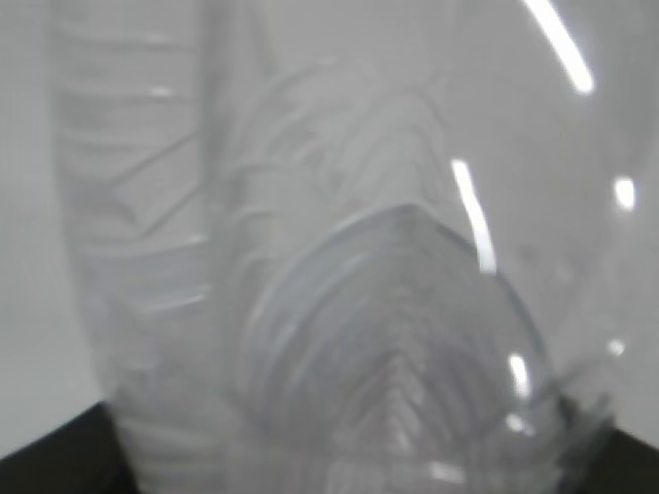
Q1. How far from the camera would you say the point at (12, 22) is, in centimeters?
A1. Approx. 31.8 centimeters.

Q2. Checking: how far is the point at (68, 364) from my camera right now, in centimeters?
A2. Approx. 41.0 centimeters.

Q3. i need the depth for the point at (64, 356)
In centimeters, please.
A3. Approx. 40.4 centimeters.

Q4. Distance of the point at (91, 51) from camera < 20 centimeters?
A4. Nope.

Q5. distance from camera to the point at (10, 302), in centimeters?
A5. Approx. 35.2 centimeters.

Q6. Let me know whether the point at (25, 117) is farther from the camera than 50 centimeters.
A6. Nope.

